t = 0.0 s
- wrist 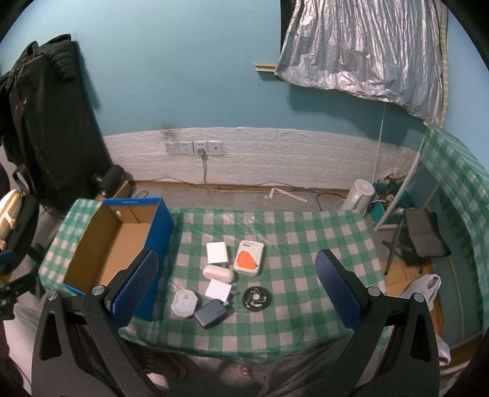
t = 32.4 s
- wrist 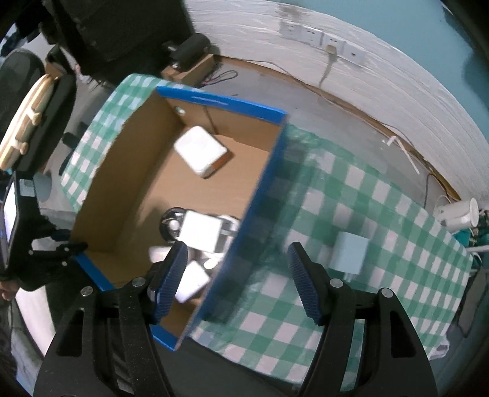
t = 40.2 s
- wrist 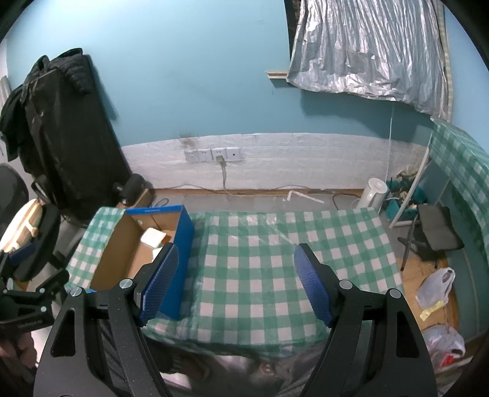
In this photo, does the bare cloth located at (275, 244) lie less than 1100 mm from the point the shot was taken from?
yes

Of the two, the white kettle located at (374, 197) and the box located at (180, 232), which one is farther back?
white kettle

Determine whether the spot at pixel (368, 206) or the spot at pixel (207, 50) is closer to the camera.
spot at pixel (207, 50)

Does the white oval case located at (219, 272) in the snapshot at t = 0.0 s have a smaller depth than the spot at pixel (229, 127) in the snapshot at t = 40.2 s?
yes

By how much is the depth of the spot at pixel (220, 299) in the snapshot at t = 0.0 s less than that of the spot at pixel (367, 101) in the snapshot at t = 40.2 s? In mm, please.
319

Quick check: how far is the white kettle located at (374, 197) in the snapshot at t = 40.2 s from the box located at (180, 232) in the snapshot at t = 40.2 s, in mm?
912

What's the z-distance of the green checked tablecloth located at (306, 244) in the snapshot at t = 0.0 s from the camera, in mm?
507

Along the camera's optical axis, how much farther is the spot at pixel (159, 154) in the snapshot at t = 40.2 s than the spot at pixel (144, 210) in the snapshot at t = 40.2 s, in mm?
583

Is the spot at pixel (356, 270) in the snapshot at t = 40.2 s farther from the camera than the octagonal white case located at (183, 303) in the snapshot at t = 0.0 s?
yes

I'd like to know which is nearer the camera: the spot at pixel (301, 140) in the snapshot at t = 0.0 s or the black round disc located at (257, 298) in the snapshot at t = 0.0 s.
black round disc located at (257, 298) in the snapshot at t = 0.0 s

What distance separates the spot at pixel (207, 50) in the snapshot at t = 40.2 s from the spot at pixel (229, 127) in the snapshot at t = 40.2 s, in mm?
431

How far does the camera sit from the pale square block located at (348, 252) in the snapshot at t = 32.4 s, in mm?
237

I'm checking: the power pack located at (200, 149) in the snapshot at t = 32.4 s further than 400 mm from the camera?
no

